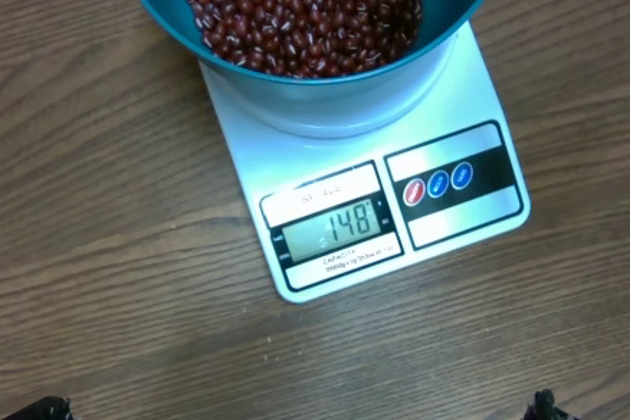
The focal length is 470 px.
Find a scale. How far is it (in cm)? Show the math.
Pixel: (465, 108)
Opposite edges: (242, 187), (498, 101)
Size in pixels = sqrt((498 - 242)**2 + (187 - 101)**2) = 270 px
Physical size ~ 15.1 cm
Distance = focal length * physical size / size in pixels = 470 * 15.1 / 270 = 26.3 cm
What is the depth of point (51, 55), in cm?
28.4
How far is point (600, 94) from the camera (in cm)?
28.4
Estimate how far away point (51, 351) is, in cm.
27.4
